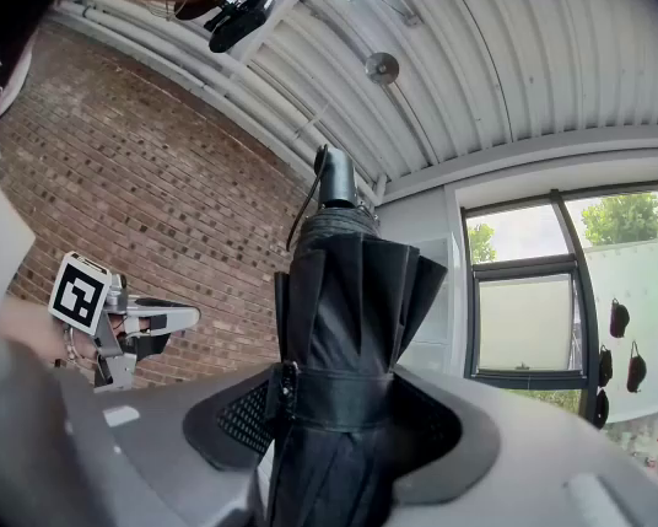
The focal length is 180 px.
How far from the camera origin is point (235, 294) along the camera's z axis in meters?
1.125

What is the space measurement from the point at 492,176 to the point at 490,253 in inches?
25.09

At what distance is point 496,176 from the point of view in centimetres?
108.9

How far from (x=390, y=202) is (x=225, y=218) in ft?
5.133

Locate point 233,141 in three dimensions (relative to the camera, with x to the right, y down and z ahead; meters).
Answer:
(-0.724, -0.923, 1.201)

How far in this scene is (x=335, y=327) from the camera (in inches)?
3.36

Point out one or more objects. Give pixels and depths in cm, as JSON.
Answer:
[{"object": "folded black umbrella", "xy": [345, 323], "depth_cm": 8.6}]

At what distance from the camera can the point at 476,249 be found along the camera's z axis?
1.296 meters

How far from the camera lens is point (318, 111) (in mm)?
1276

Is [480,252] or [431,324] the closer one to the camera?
[431,324]

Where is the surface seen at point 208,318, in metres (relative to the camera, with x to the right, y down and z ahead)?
(-0.732, 0.322, 0.985)

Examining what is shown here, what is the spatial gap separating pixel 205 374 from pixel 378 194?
6.395ft

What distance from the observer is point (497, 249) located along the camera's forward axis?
116.7 centimetres

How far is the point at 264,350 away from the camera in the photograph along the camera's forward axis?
3.914 ft

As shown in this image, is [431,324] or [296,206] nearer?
[431,324]

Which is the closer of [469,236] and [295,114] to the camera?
[295,114]

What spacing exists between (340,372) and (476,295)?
5.038 ft

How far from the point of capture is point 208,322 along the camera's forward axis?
0.980 m
